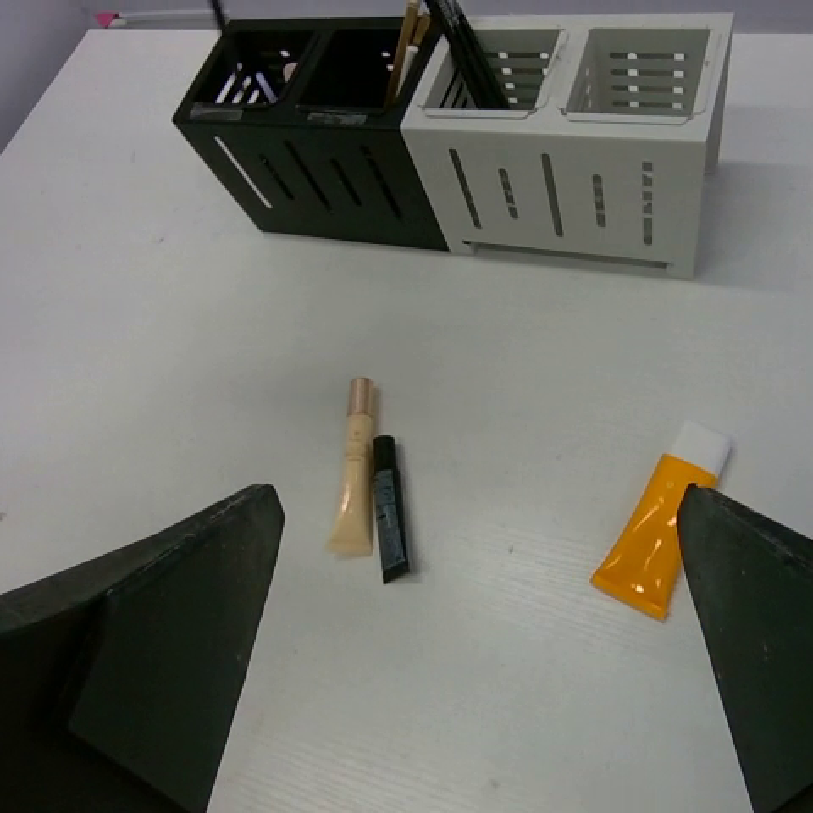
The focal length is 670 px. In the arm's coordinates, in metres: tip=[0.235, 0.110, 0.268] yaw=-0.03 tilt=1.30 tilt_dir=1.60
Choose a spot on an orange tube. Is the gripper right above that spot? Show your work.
Orange tube: pixel (637, 575)
Going straight down, the gripper lands at: (586, 632)
Offset right in the picture ~ 0.033 m
Offset up in the picture ~ 0.030 m
Picture right, in the arm's axes = (cos(yaw), sin(yaw)) = (cos(-0.03), sin(-0.03)) = (1.000, -0.030)
Picture up, in the arm's axes = (-sin(yaw), cos(yaw)) = (0.030, 1.000)
Move = offset right * picture right + offset up * picture up = 0.033 * (1.000, -0.030) + 0.030 * (0.030, 1.000) = (0.034, 0.029) m
New position = tip + move = (0.235, 0.110) + (0.034, 0.029) = (0.269, 0.139) m
Distance to move = sqrt(0.034**2 + 0.029**2) = 0.045 m
Lined up (within 0.02 m)? 0.045 >= 0.02, so no
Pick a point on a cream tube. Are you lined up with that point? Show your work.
Cream tube: pixel (351, 537)
Going straight down, the gripper lands at: (586, 632)
Offset right in the picture ~ -0.148 m
Offset up in the picture ~ 0.062 m
Picture right, in the arm's axes = (cos(yaw), sin(yaw)) = (cos(-0.03), sin(-0.03)) = (1.000, -0.030)
Picture up, in the arm's axes = (-sin(yaw), cos(yaw)) = (0.030, 1.000)
Move = offset right * picture right + offset up * picture up = -0.148 * (1.000, -0.030) + 0.062 * (0.030, 1.000) = (-0.146, 0.066) m
New position = tip + move = (0.235, 0.110) + (-0.146, 0.066) = (0.089, 0.176) m
Distance to move = sqrt((-0.146)**2 + 0.066**2) = 0.160 m
Lined up (within 0.02 m)? 0.160 >= 0.02, so no
